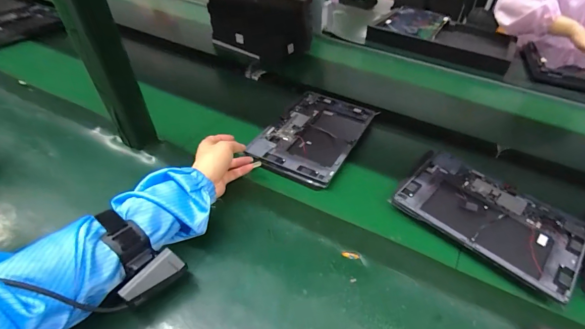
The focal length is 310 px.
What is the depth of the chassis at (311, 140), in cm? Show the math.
Endpoints: (246, 152), (375, 112)
Real size ~ 26.5 cm
Apparent size = sqrt((375 - 246)**2 + (152 - 112)**2) = 135 px
Depth = focal length * real size / apparent size = 310 * 26.5 / 135 = 60.9 cm
